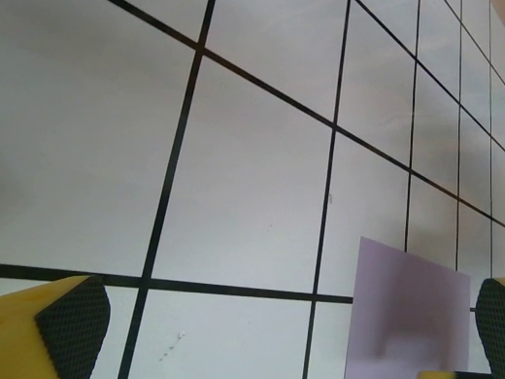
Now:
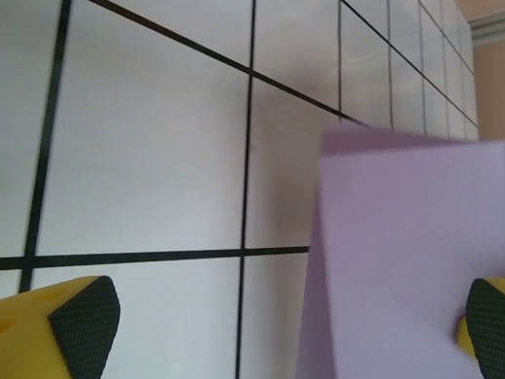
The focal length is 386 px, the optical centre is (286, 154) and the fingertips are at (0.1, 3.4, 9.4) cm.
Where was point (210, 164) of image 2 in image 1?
[293, 211]
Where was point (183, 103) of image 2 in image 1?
[276, 152]
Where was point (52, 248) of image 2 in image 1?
[162, 272]
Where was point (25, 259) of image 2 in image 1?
[142, 280]
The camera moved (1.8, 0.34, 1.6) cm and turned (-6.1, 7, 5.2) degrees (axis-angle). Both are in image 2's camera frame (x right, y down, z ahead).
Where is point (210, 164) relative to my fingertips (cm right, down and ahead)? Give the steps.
Same point in image 1: (293, 211)
Lens distortion: small
With the camera's turn undone = (293, 211) rotated by (6.1, -7, -5.2) degrees = (249, 171)
Shift in x = 249 - 210 = 39 px
Pixels from centre = 249 - 286 = -37 px
Depth = (focal length * move right - pixels from centre * move ahead) / shift = (386 * 1.8 - (-37) * 1.6) / 39 = (694.8 - (-59.2)) / 39 = 754 / 39 = 19.3 cm
Right of the camera = (x - centre x) * depth / focal length = (210 - 286) * 19.3 / 386 = -3.8 cm
Down from the camera = (y - centre y) * depth / focal length = (164 - 154) * 19.3 / 386 = 0.5 cm
Offset = (right, down, depth) - fingertips = (-3.8, 0.5, 19.3) - (0.1, 3.4, 9.4) = (-3.9, -2.9, 9.9) cm
Is that point where the fingertips would close? no
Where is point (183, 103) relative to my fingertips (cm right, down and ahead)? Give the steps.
Same point in image 1: (276, 152)
Lens distortion: small
With the camera's turn undone = (276, 152) rotated by (6.1, -7, -5.2) degrees = (226, 114)
Shift in x = 226 - 183 = 43 px
Pixels from centre = 226 - 286 = -60 px
Depth = (focal length * move right - pixels from centre * move ahead) / shift = (386 * 1.8 - (-60) * 1.6) / 43 = (694.8 - (-96)) / 43 = 790.8 / 43 = 18.4 cm
Right of the camera = (x - centre x) * depth / focal length = (183 - 286) * 18.4 / 386 = -4.9 cm
Down from the camera = (y - centre y) * depth / focal length = (103 - 154) * 18.4 / 386 = -2.4 cm
Offset = (right, down, depth) - fingertips = (-4.9, -2.4, 18.4) - (0.1, 3.4, 9.4) = (-5.0, -5.8, 9.0) cm
Is that point where the fingertips would close? no
